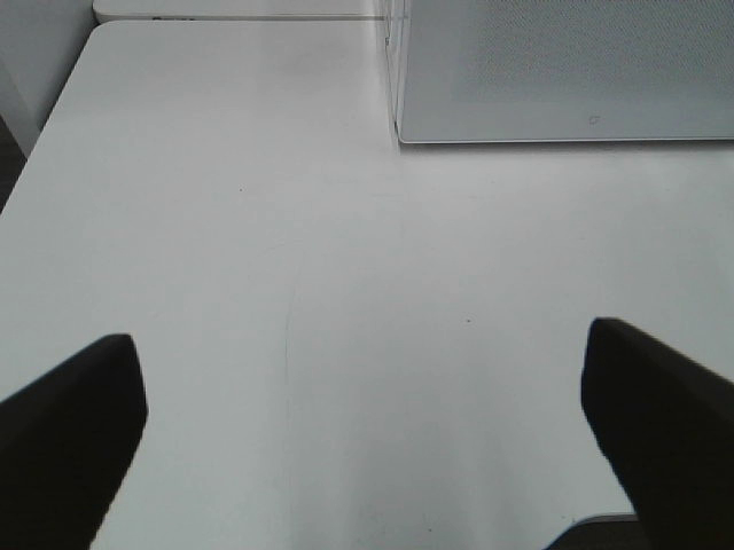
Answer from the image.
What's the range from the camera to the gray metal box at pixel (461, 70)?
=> 0.474 metres
